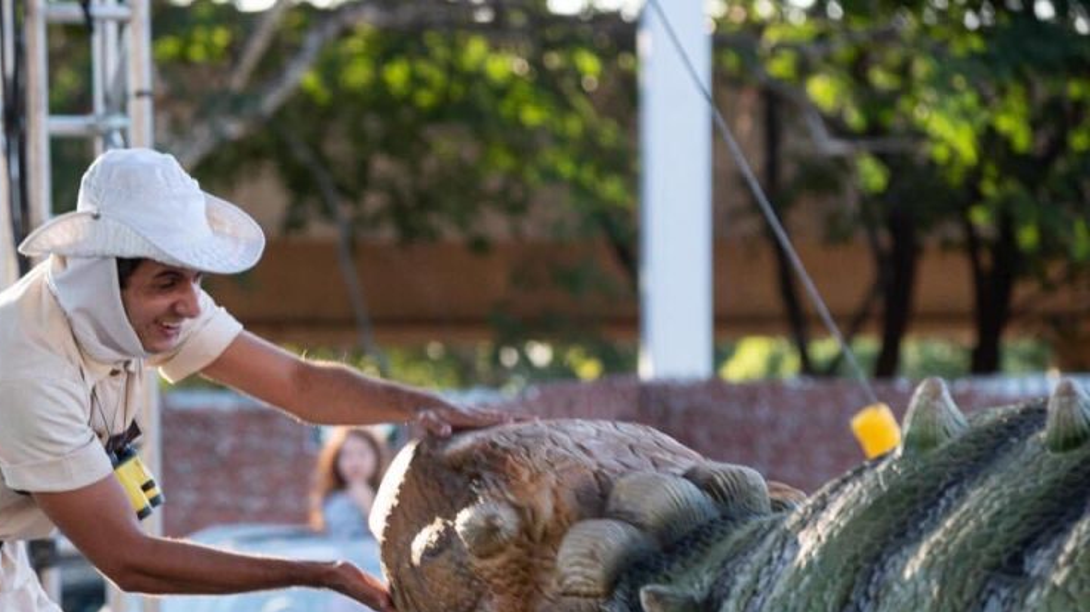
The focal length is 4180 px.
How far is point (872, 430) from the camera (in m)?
7.517
